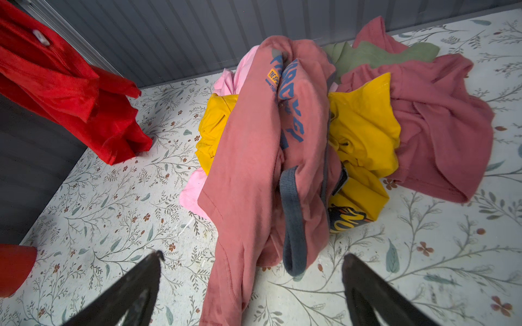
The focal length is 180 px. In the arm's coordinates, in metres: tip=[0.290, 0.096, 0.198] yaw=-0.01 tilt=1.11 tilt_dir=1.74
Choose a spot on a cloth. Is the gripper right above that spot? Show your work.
Cloth: at (240, 198)
Where the gripper would land: (300, 282)
Gap right in the image ≈ -0.050 m
Gap up in the image ≈ 0.083 m
Image right, in the arm's axes = (cos(yaw), sin(yaw)) = (cos(-0.01), sin(-0.01)) = (1.000, -0.010)
Image up, in the arm's axes = (-sin(yaw), cos(yaw)) = (0.010, 1.000)
Move = gap right · image right + gap up · image up = -0.050 · (1.000, -0.010) + 0.083 · (0.010, 1.000) = (-0.049, 0.084) m
New position = tip + move = (0.290, 0.096) + (-0.049, 0.084) = (0.241, 0.180) m
Distance to move = √((-0.049)² + 0.084²) = 0.097 m
Lined up (within 0.02 m)? 0.097 ≥ 0.02, so no
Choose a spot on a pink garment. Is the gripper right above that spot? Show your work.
Pink garment: at (189, 195)
Where the gripper would land: (300, 282)
Gap right in the image ≈ -0.195 m
Gap up in the image ≈ 0.145 m
Image right, in the arm's axes = (cos(yaw), sin(yaw)) = (cos(-0.01), sin(-0.01)) = (1.000, -0.010)
Image up, in the arm's axes = (-sin(yaw), cos(yaw)) = (0.010, 1.000)
Move = gap right · image right + gap up · image up = -0.195 · (1.000, -0.010) + 0.145 · (0.010, 1.000) = (-0.194, 0.147) m
New position = tip + move = (0.290, 0.096) + (-0.194, 0.147) = (0.096, 0.243) m
Distance to move = √((-0.194)² + 0.147²) = 0.243 m
Lined up (within 0.02 m)? 0.243 ≥ 0.02, so no
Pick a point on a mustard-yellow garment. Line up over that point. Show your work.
Mustard-yellow garment: at (220, 105)
Where the gripper would land: (300, 282)
Gap right in the image ≈ -0.095 m
Gap up in the image ≈ 0.267 m
Image right, in the arm's axes = (cos(yaw), sin(yaw)) = (cos(-0.01), sin(-0.01)) = (1.000, -0.010)
Image up, in the arm's axes = (-sin(yaw), cos(yaw)) = (0.010, 1.000)
Move = gap right · image right + gap up · image up = -0.095 · (1.000, -0.010) + 0.267 · (0.010, 1.000) = (-0.092, 0.268) m
New position = tip + move = (0.290, 0.096) + (-0.092, 0.268) = (0.198, 0.364) m
Distance to move = √((-0.092)² + 0.268²) = 0.283 m
Lined up before the move (within 0.02 m)? 0.283 ≥ 0.02, so no
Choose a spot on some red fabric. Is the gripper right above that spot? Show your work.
Red fabric: at (49, 80)
Where the gripper would land: (300, 282)
Gap right in the image ≈ -0.340 m
Gap up in the image ≈ 0.269 m
Image right, in the arm's axes = (cos(yaw), sin(yaw)) = (cos(-0.01), sin(-0.01)) = (1.000, -0.010)
Image up, in the arm's axes = (-sin(yaw), cos(yaw)) = (0.010, 1.000)
Move = gap right · image right + gap up · image up = -0.340 · (1.000, -0.010) + 0.269 · (0.010, 1.000) = (-0.337, 0.272) m
New position = tip + move = (0.290, 0.096) + (-0.337, 0.272) = (-0.047, 0.368) m
Distance to move = √((-0.337)² + 0.272²) = 0.433 m
Lined up (within 0.02 m)? 0.433 ≥ 0.02, so no
